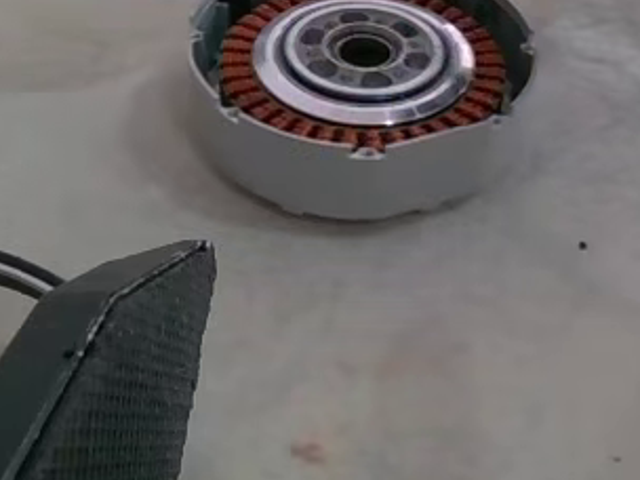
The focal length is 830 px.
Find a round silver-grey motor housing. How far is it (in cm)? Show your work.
Position in the image: (363, 78)
Edge pixels: (201, 85), (527, 85)
Apparent span = 527 - 201 = 326 px
Actual span ≈ 8.7 cm
Distance = focal length · actual span / apparent span = 830 · 8.7 / 326 = 22.2 cm
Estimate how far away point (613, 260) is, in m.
0.210
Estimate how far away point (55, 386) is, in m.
0.066
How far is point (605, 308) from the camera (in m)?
0.199
